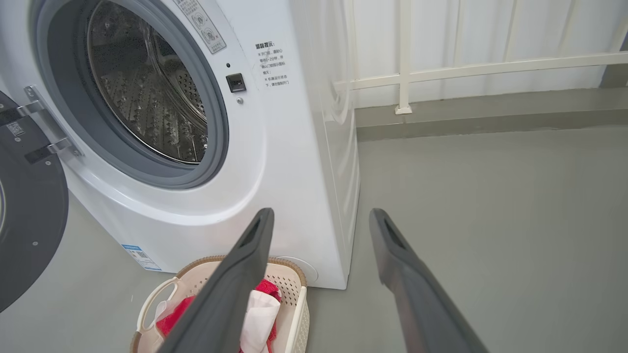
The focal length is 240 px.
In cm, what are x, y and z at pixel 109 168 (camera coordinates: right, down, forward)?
(-44.1, -2.0, 50.3)

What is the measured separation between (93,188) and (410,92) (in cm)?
128.1

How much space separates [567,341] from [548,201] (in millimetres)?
405

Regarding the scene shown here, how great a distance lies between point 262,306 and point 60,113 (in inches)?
21.35

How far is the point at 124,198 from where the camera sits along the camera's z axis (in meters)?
0.534

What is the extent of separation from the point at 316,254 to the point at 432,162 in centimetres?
66.1

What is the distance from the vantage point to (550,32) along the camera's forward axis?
0.898 m

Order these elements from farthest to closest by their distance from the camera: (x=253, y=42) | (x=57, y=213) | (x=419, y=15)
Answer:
(x=419, y=15)
(x=57, y=213)
(x=253, y=42)

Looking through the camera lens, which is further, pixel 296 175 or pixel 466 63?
pixel 466 63

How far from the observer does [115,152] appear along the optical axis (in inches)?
18.95

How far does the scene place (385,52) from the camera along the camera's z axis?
1053 millimetres

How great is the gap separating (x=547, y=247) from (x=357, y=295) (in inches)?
18.26

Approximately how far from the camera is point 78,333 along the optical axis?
2.009 feet

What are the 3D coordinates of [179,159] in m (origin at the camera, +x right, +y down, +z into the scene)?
(-0.319, -0.044, 0.565)

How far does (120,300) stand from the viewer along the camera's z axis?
26.71 inches

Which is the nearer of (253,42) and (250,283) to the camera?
(250,283)

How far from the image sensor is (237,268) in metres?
0.074

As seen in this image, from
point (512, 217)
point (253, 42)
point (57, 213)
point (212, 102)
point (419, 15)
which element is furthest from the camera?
point (419, 15)

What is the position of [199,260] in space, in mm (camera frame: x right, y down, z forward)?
(-257, 185, 535)

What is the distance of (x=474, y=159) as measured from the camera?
880mm

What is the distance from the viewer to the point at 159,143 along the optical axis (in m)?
0.640

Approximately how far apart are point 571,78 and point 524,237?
0.970m

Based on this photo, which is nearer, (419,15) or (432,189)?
(432,189)
